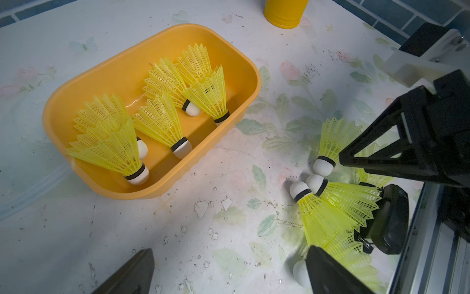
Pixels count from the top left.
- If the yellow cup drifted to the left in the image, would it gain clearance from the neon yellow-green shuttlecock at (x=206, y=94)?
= no
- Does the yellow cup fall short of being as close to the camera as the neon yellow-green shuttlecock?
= yes
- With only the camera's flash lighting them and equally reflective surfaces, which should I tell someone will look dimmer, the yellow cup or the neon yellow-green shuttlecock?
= the yellow cup
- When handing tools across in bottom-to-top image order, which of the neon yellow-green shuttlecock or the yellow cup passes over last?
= the yellow cup
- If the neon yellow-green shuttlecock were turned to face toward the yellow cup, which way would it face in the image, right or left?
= right
